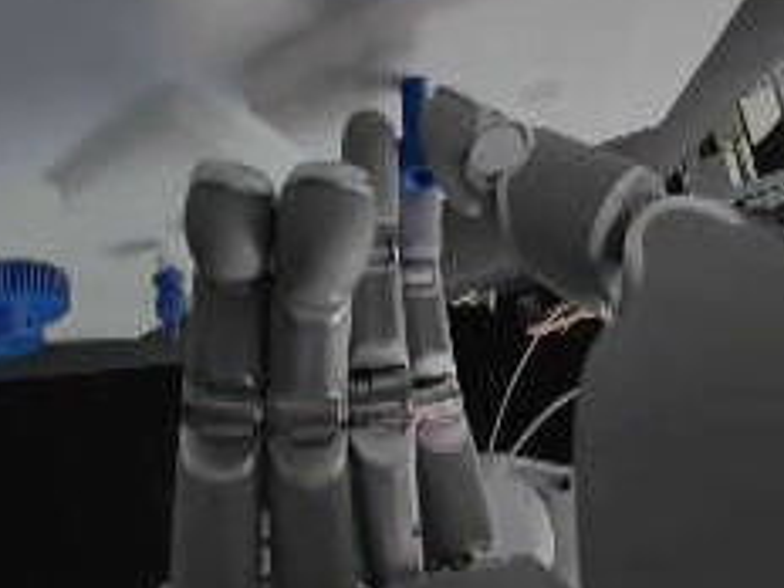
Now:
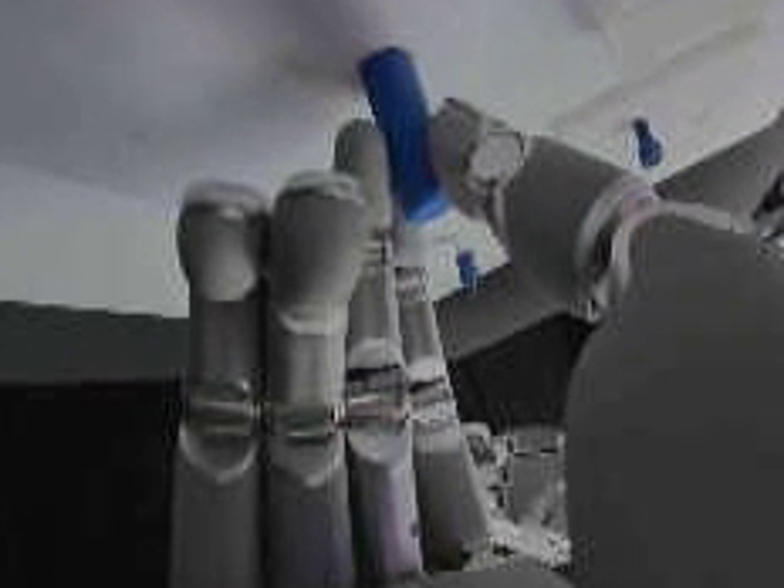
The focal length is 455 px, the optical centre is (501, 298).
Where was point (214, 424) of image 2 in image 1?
on the gripper
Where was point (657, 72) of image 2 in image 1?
out of view
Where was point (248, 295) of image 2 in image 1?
moved
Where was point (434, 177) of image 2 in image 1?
moved
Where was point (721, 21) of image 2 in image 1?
out of view
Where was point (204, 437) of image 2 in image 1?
on the gripper
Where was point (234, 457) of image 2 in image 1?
on the gripper
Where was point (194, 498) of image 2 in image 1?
on the gripper
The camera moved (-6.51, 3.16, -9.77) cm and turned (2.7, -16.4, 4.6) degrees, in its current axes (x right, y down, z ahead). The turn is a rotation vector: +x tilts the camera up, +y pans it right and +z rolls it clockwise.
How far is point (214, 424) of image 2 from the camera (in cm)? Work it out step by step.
Same point in image 1: it moves with the camera, so can't triangulate
Depth by eye ~ 7.5 cm
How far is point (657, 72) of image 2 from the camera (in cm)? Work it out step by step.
Same point in image 1: out of view, so can't triangulate
Depth by eye ~ 19.7 cm
